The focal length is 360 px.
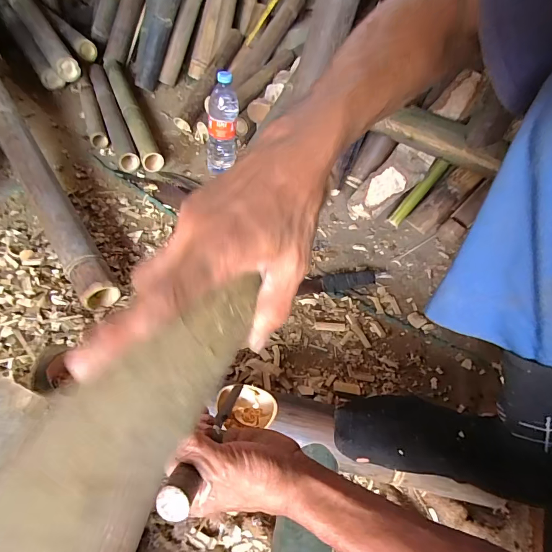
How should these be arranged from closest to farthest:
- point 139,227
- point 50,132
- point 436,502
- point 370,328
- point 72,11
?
point 436,502
point 370,328
point 139,227
point 50,132
point 72,11

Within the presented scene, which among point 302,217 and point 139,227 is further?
point 139,227

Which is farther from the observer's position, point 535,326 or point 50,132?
point 50,132

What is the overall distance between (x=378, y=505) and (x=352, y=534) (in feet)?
0.103

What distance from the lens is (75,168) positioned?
0.871 meters

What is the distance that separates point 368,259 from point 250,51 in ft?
2.678

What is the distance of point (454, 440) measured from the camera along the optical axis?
0.405 m

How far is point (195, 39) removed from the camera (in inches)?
47.41

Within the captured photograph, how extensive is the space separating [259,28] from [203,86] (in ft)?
1.061

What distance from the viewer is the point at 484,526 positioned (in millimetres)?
458

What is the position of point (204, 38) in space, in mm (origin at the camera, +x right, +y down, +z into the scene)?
(-233, -774, 1132)

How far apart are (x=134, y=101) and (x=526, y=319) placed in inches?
42.52

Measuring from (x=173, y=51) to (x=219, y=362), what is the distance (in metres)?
1.246

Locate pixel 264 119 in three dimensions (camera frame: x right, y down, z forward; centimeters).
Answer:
(-3.3, -41.8, 94.7)

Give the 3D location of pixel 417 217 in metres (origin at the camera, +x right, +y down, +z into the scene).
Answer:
(0.297, -0.124, 0.776)

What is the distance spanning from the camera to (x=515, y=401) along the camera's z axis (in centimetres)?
35.7

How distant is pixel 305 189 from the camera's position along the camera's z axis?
0.748ft

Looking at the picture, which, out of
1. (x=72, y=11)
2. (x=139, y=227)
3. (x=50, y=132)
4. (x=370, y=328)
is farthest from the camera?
(x=72, y=11)

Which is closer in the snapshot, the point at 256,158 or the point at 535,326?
the point at 256,158

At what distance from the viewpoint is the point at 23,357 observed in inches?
21.31

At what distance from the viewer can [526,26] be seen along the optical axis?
248 millimetres

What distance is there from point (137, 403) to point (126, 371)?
0.021 metres

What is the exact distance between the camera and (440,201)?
2.512 feet
